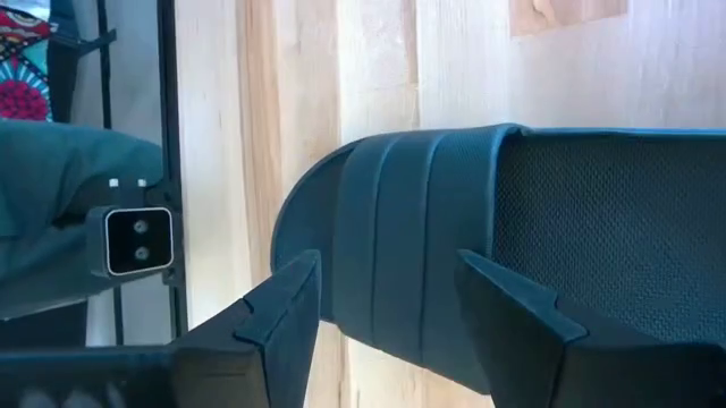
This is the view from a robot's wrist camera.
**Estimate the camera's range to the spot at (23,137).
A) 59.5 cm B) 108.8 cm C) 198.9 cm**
A)

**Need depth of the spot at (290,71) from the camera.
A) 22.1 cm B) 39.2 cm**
A)

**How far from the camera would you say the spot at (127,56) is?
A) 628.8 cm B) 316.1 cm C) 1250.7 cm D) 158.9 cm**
D)

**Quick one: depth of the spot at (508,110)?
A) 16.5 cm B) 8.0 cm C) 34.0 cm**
A)

